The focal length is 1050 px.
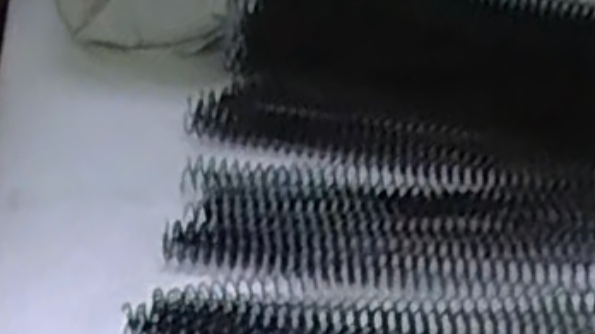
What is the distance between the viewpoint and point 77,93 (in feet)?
2.014

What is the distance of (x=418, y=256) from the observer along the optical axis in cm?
52.4

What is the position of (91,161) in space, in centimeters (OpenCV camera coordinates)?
(-11.1, -0.2, 56.0)

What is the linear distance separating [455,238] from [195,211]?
12.9 centimetres

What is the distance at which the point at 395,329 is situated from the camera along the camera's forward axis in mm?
480

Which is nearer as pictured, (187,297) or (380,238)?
(187,297)

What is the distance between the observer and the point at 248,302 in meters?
0.483

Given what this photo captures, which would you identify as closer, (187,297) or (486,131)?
(187,297)

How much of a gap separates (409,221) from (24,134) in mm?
219

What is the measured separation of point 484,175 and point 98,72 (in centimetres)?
23.3

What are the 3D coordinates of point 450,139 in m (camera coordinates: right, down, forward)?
(0.082, -0.015, 0.583)

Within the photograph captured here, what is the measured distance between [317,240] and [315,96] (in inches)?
4.51

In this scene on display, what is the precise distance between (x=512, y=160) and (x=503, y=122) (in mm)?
29

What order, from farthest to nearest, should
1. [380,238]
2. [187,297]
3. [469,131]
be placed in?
1. [469,131]
2. [380,238]
3. [187,297]

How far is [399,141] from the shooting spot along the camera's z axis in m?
0.581

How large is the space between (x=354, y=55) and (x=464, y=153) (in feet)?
0.314

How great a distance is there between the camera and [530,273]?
0.518m

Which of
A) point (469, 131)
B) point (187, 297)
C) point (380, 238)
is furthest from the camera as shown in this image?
point (469, 131)

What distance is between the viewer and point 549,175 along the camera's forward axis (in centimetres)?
56.7

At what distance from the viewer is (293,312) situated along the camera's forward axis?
483 mm

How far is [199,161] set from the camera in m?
0.554

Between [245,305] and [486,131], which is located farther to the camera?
[486,131]

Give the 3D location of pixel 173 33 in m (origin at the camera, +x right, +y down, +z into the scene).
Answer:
(-0.075, -0.081, 0.633)
